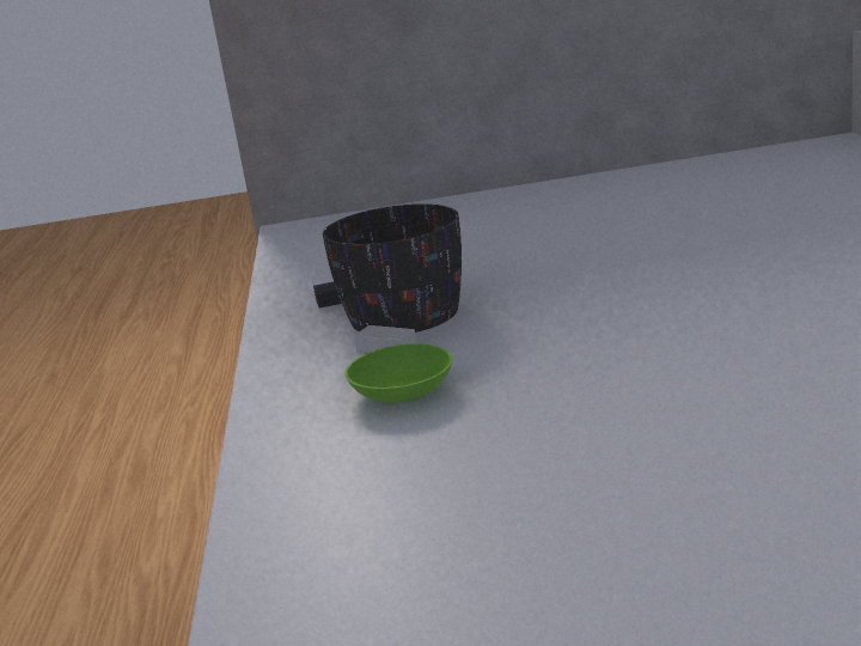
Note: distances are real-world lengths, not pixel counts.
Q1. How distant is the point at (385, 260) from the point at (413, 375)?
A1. Roughly 153 millimeters

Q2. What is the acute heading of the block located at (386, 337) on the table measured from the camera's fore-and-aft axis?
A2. Roughly 57°

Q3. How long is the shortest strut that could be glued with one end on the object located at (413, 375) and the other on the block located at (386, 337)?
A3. Roughly 38 millimeters

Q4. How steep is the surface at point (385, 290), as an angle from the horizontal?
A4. Roughly 83°

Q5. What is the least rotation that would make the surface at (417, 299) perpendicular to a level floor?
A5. Roughly 10°

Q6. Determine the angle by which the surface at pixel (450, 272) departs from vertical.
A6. Roughly 7°

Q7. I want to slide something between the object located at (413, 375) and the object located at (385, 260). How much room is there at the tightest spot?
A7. Roughly 99 millimeters

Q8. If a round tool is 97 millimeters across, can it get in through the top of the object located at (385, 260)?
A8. Yes

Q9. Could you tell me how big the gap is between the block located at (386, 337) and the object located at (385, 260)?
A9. Roughly 14 millimeters

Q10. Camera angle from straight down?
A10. Roughly 69°

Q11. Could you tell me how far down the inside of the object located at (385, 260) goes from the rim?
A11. Roughly 113 millimeters

